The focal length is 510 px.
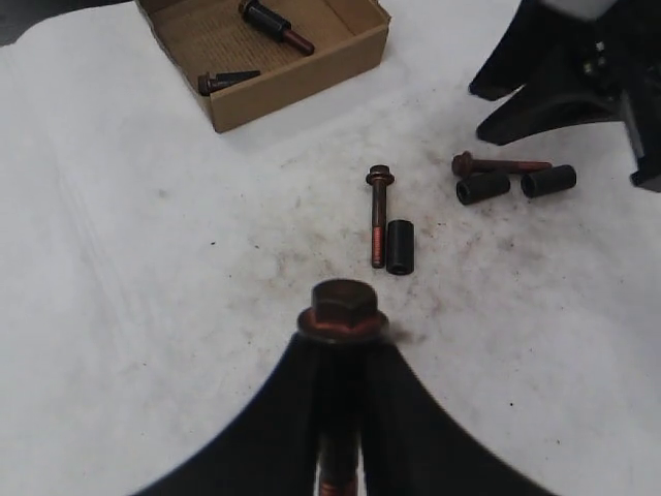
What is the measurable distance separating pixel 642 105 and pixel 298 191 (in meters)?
0.22

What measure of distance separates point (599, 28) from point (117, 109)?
325 millimetres

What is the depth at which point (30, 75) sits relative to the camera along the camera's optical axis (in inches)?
15.72

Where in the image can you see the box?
(301, 78)

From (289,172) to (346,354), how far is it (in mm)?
277

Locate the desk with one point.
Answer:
(156, 311)

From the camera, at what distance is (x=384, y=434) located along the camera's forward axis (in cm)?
7.9

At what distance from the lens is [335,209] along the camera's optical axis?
1.181ft

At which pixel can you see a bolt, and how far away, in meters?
(341, 311), 0.110 meters

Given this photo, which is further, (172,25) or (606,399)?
(172,25)

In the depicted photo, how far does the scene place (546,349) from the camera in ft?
1.05

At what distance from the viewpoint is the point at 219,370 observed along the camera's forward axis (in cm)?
30.3

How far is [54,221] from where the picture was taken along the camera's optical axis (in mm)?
342

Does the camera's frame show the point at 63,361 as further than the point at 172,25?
No

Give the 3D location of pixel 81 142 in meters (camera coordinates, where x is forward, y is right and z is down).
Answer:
(0.373, -0.182, -0.061)

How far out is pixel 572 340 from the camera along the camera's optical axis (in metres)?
0.32

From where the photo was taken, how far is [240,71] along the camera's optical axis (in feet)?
1.30

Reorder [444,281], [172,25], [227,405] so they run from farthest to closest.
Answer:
[172,25] → [444,281] → [227,405]

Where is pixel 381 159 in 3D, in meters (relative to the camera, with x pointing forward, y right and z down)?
(0.382, 0.038, -0.050)

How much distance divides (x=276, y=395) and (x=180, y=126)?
333 mm

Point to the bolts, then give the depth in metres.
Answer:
(379, 212), 0.349 metres
